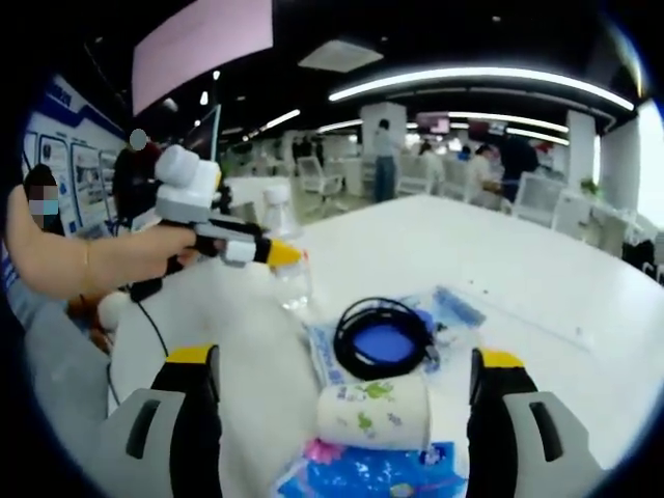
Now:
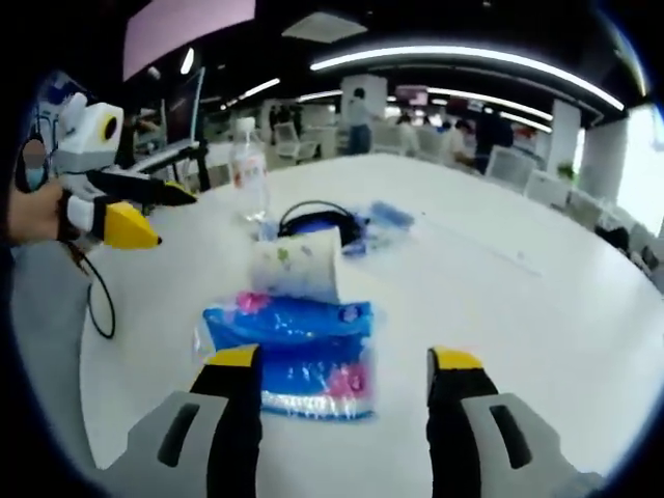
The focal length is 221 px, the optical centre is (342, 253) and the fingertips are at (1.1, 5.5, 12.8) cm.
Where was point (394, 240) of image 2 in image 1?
[464, 343]
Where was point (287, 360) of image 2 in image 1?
out of view
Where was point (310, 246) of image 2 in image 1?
[400, 413]
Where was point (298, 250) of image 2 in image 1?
[384, 418]
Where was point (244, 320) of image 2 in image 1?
[319, 480]
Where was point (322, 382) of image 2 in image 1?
out of view
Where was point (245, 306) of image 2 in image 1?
[313, 456]
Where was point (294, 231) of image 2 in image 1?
[354, 343]
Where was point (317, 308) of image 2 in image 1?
[399, 455]
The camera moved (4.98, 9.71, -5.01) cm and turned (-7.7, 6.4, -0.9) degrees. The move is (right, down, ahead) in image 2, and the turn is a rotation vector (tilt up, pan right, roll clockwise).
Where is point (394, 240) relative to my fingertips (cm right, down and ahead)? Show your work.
In image 1: (464, 343)
Lens distortion: too large to triangulate
Depth ≈ 30.6 cm
Right of the camera ≈ 7.4 cm
Down from the camera ≈ -1.9 cm
From the fingertips = (right, down, depth) - fingertips = (7.4, -1.9, 30.6) - (1.1, 5.5, 12.8) = (6.3, -7.4, 17.8) cm
Would closing now pinch that exact spot? no
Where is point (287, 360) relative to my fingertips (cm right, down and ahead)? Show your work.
In image 1: out of view, so can't triangulate
Depth ≈ 14.0 cm
Right of the camera ≈ -3.9 cm
Down from the camera ≈ 7.6 cm
From the fingertips = (right, down, depth) - fingertips = (-3.9, 7.6, 14.0) - (1.1, 5.5, 12.8) = (-5.0, 2.1, 1.2) cm
Would closing now pinch that exact spot? no
